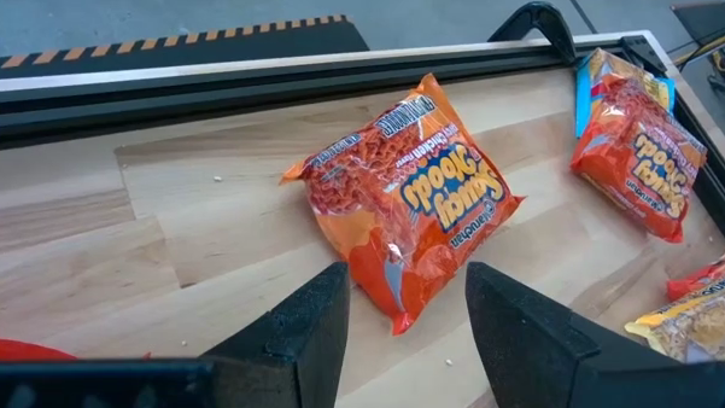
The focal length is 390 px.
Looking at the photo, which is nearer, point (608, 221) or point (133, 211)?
point (133, 211)

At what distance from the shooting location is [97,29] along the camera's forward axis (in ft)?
3.812

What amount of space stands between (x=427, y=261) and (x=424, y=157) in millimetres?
68

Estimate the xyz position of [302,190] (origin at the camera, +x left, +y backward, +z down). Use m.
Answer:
(0.039, -0.254, -0.009)

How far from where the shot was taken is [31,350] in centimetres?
15.0

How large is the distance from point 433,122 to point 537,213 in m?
0.134

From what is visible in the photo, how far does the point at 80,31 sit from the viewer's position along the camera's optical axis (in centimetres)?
113.9

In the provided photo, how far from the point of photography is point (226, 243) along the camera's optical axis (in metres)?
0.222

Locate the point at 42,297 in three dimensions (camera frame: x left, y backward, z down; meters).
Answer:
(0.146, -0.181, 0.043)

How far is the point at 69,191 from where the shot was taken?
0.202m

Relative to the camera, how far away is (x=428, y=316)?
253 millimetres

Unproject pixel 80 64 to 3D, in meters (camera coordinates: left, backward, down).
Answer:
(0.739, -1.041, -0.365)

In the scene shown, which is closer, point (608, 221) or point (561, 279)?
point (561, 279)

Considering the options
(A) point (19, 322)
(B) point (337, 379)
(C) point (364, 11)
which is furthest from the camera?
(C) point (364, 11)

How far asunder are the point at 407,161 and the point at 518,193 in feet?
0.453

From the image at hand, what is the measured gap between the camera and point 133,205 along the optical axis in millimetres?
211

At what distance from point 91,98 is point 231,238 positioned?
0.339 feet

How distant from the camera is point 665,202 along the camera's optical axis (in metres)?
0.364

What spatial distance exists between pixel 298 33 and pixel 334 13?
0.787ft

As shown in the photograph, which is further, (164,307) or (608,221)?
(608,221)

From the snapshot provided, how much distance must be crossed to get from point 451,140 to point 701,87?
145.04 inches

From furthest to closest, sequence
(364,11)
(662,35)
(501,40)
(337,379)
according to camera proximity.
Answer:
(662,35) > (364,11) > (501,40) > (337,379)

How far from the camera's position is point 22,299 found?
0.177m
